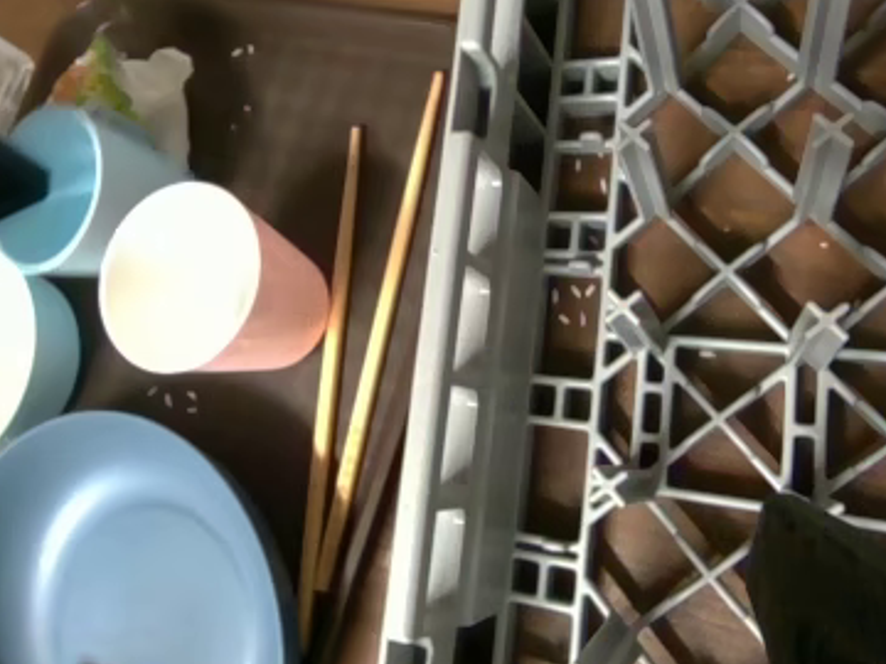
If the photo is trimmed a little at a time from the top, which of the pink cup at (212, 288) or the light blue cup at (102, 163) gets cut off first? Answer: The light blue cup.
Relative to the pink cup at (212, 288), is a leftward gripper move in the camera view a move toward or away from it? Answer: Toward.
